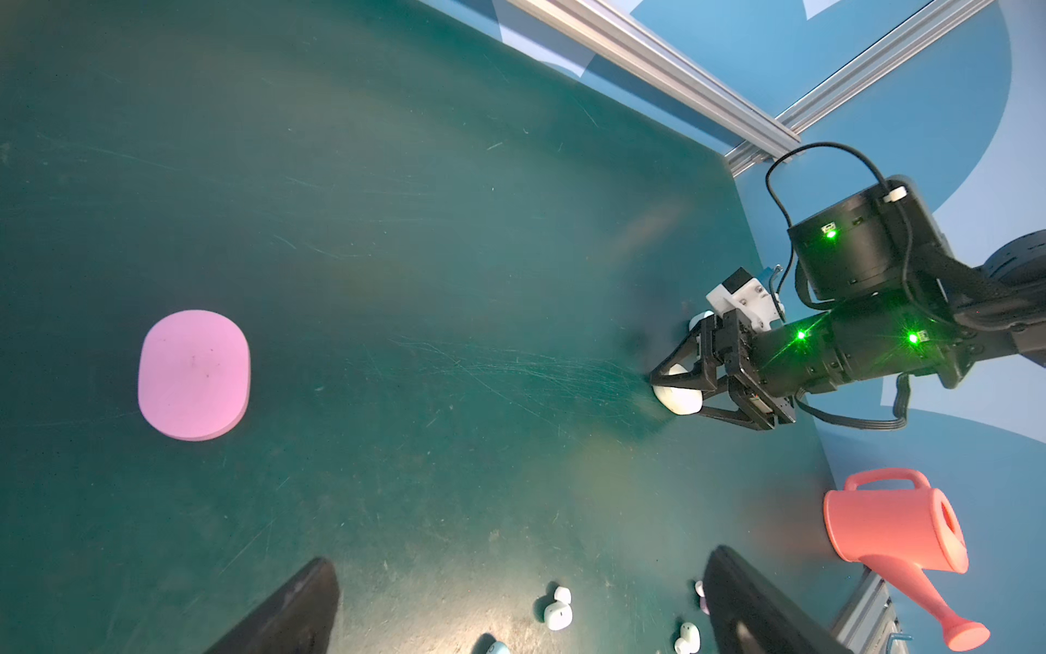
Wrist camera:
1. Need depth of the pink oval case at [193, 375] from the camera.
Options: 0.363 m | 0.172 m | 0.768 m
0.172 m
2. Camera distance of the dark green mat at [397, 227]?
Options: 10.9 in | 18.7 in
10.9 in
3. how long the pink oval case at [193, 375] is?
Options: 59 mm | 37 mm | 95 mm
59 mm
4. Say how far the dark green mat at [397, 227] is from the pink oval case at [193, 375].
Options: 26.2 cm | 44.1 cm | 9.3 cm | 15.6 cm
15.6 cm
